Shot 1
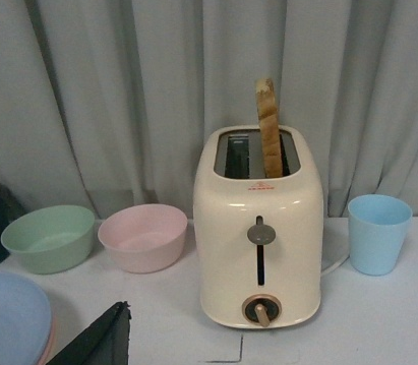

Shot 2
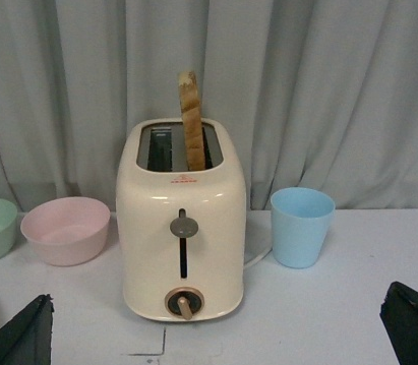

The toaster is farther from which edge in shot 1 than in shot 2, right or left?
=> left
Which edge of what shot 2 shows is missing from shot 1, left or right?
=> right
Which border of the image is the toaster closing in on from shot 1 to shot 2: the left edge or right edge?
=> left edge
